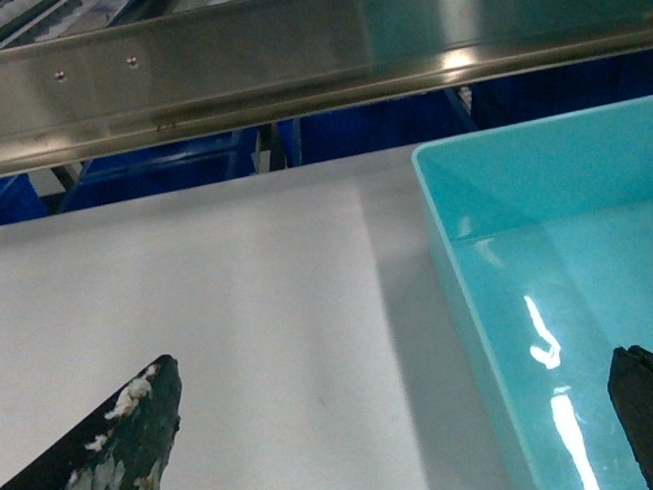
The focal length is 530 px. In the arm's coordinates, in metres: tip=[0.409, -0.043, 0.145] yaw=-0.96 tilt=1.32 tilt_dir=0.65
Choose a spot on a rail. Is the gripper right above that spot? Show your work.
Rail: at (317, 59)
Where the gripper would land: below the picture
Error right in the picture ≈ -0.050 m
Error up in the picture ≈ 0.354 m
Picture right, in the arm's axes = (cos(yaw), sin(yaw)) = (cos(-0.96), sin(-0.96)) = (0.574, -0.819)
Picture up, in the arm's axes = (-sin(yaw), cos(yaw)) = (0.819, 0.574)
Move = error right * picture right + error up * picture up = -0.050 * (0.574, -0.819) + 0.354 * (0.819, 0.574) = (0.261, 0.244) m
Goal = tip + move = (0.409, -0.043) + (0.261, 0.244) = (0.670, 0.201) m
Distance to move = sqrt(0.261^2 + 0.244^2) = 0.357 m
Lined up (within 0.02 m)? 0.357 >= 0.02, so no
